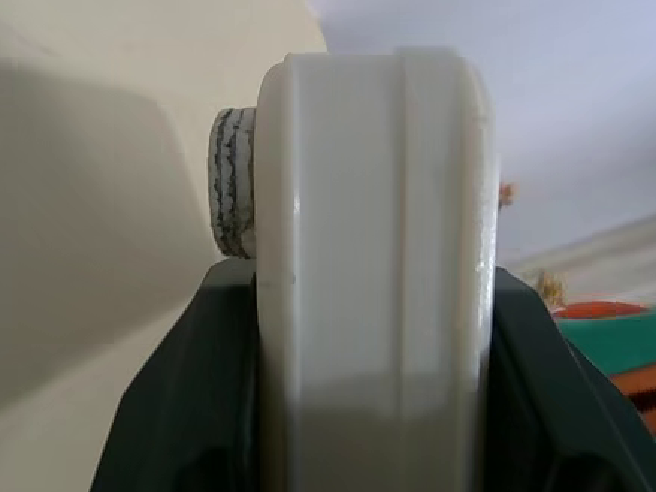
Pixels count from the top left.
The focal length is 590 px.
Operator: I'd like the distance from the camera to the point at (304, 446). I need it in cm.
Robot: 6.6 cm
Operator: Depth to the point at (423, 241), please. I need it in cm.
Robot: 6.5 cm
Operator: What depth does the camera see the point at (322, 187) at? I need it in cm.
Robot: 6.5 cm
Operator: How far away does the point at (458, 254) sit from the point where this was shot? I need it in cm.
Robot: 6.5 cm
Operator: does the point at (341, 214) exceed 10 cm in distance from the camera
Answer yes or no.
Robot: No
